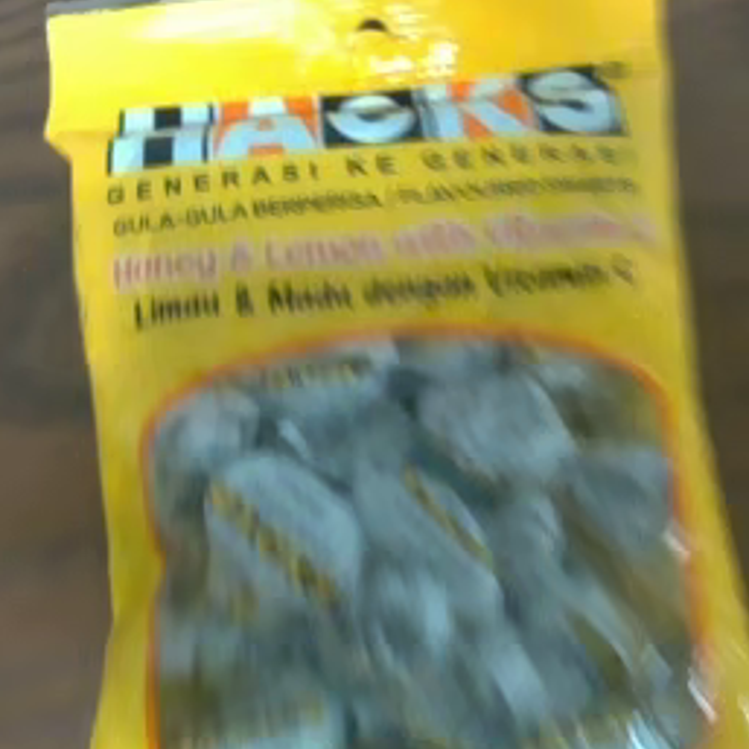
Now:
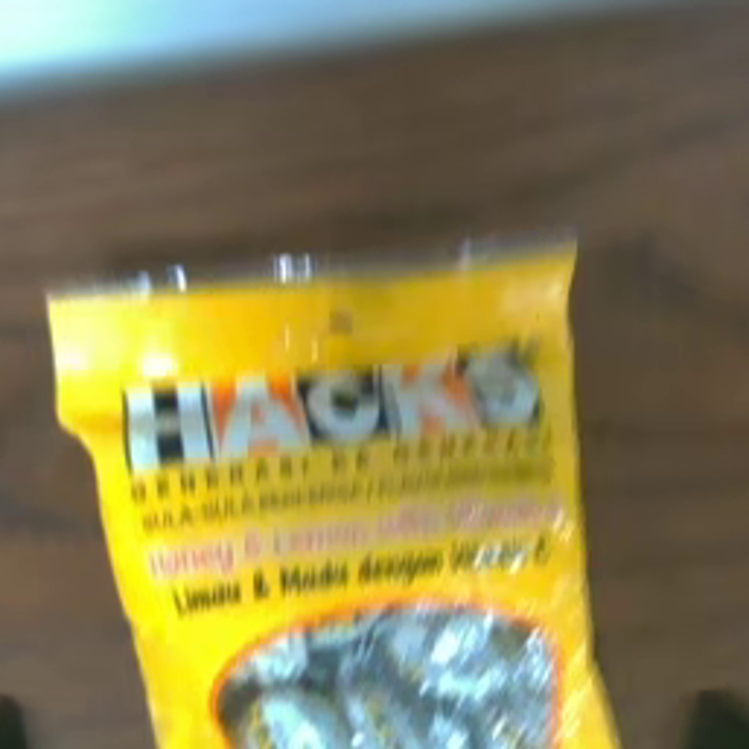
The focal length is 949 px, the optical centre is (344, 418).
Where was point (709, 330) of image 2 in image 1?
out of view
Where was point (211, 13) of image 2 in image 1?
out of view
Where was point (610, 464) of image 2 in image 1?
out of view
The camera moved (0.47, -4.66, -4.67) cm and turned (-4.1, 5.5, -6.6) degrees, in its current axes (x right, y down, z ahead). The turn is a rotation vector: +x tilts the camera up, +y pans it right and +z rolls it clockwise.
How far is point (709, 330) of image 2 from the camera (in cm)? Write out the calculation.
In image 1: out of view, so can't triangulate
Depth by eye: about 23.7 cm
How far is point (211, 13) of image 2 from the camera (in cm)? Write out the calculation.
In image 1: out of view, so can't triangulate
Depth by eye: about 23.6 cm
